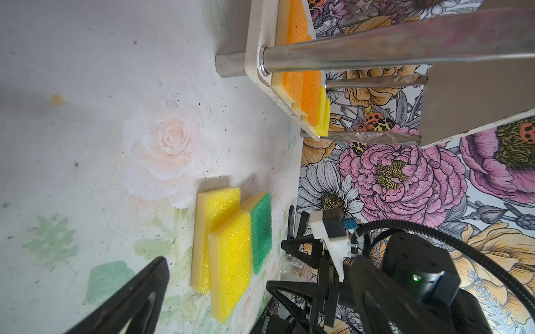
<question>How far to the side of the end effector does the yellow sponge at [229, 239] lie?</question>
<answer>left: 4 cm</answer>
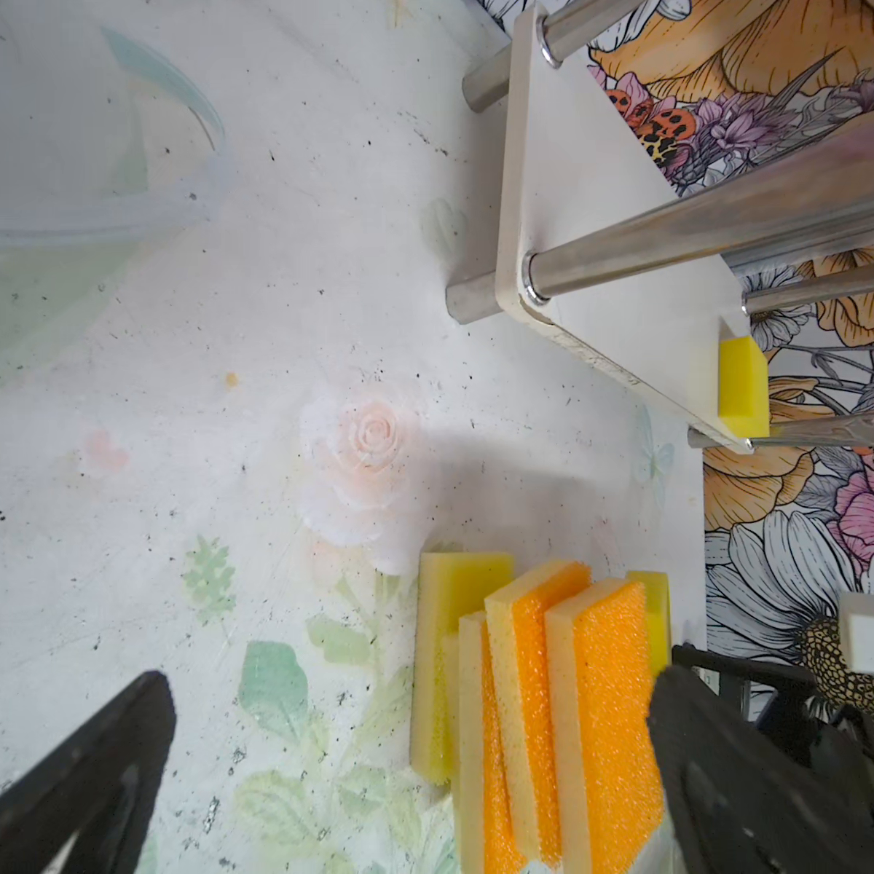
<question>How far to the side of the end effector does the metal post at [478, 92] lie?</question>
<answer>right: 4 cm</answer>
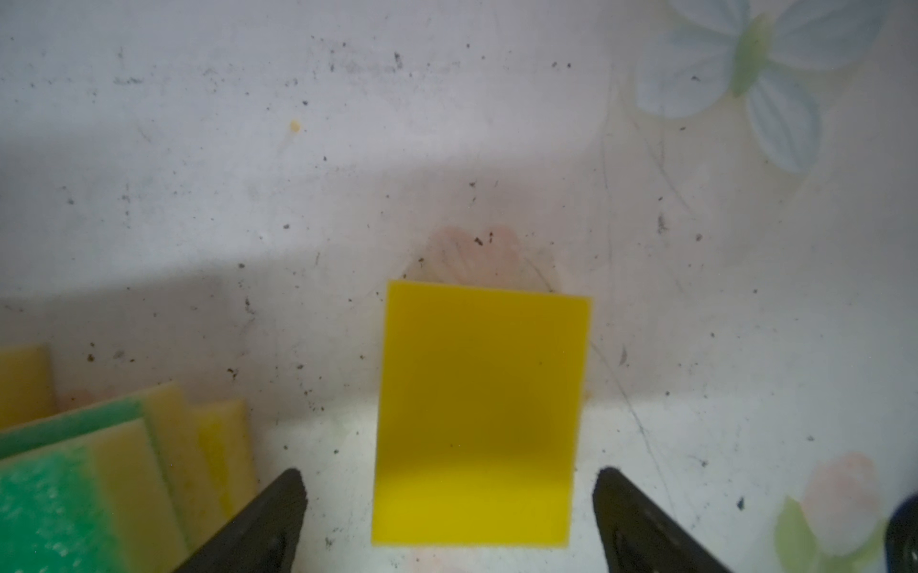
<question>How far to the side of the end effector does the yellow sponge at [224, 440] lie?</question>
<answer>left: 8 cm</answer>
